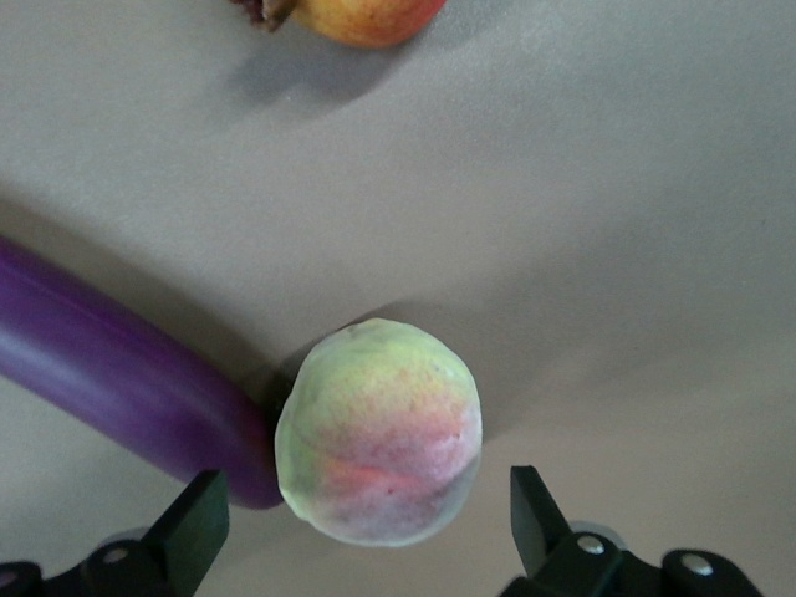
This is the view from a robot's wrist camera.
**Horizontal and vertical move so the jaws point at the eggplant at pixel (112,373)?
[A] 8.5 cm to the right; 3.6 cm down [B] 8.5 cm to the left; 3.6 cm up [C] 8.5 cm to the left; 3.6 cm down [D] 8.5 cm to the right; 3.6 cm up**
B

